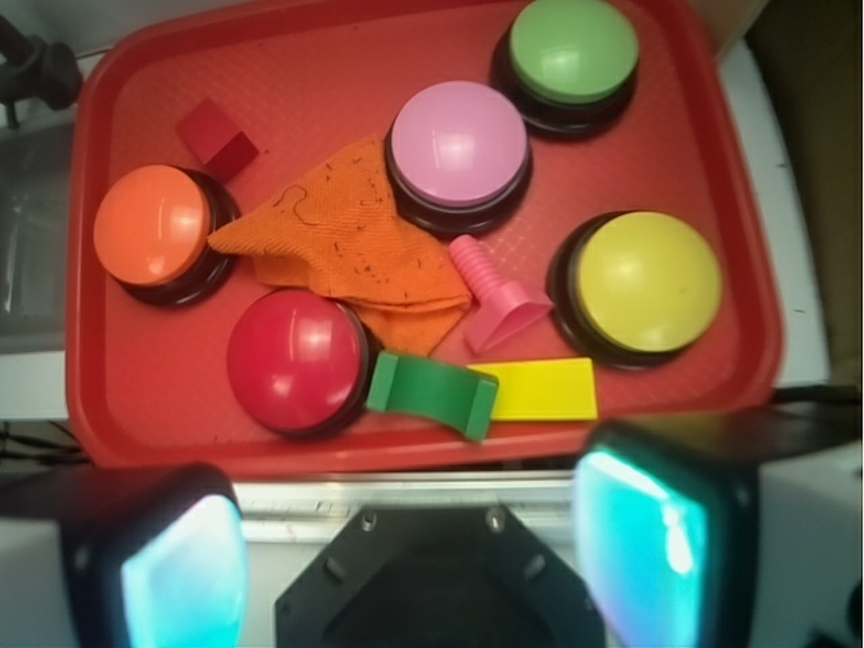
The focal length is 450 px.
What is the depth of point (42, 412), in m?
0.258
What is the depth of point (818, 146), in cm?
23.7
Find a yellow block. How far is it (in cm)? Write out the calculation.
Position in the image: (537, 390)
Edge pixels: (531, 360), (535, 420)
Size in pixels = √((535 - 531)² + (420 - 360)²) = 60 px
Actual size ≈ 3.0 cm
Depth = focal length · actual size / size in pixels = 450 · 3.0 / 60 = 22.5 cm
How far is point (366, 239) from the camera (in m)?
0.235
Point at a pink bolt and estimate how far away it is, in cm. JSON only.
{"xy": [508, 309], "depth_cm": 20.8}
